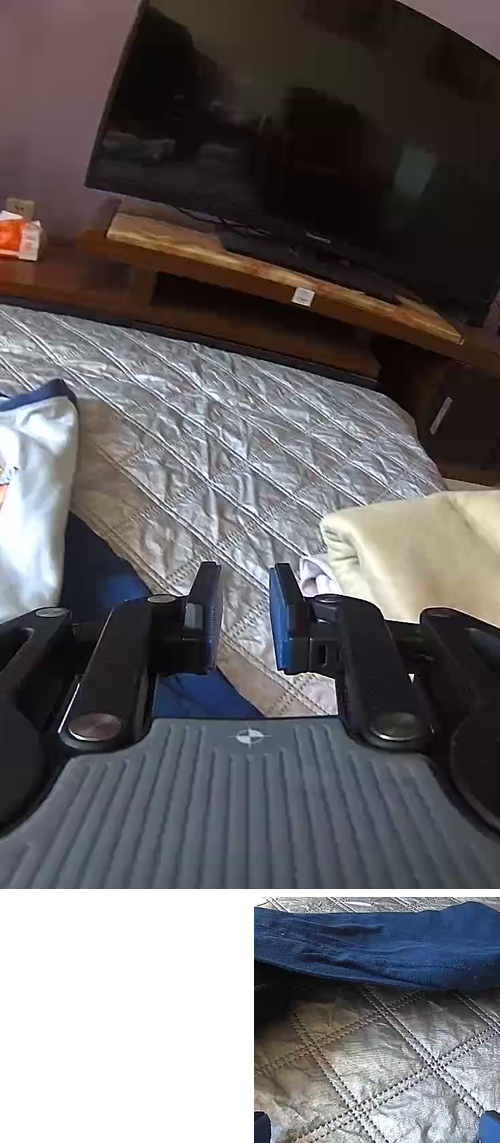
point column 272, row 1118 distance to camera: 16cm
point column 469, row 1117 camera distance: 16cm
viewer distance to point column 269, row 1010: 19cm
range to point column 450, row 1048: 19cm
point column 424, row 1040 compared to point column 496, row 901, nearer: point column 424, row 1040
